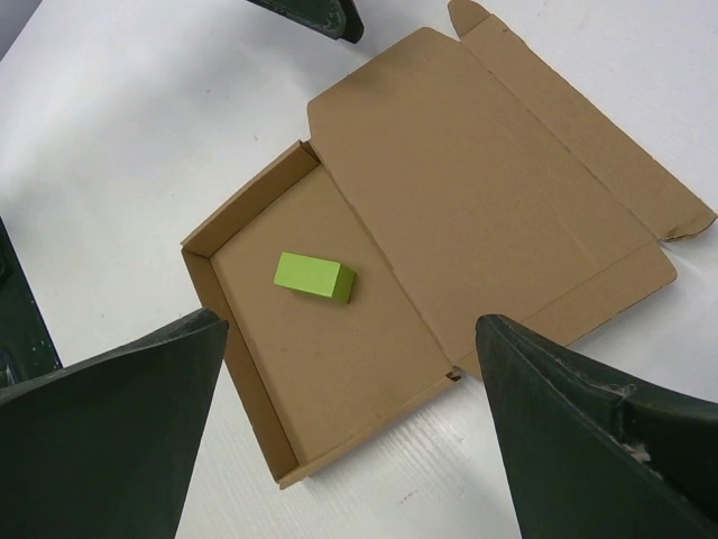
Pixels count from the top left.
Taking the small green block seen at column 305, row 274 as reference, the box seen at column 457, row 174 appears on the right side in the photo.
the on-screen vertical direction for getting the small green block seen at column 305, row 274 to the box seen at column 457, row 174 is up
